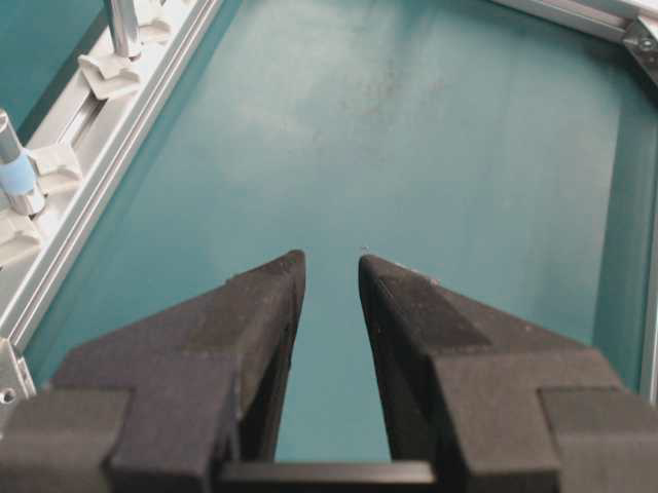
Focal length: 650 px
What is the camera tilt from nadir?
27 deg.
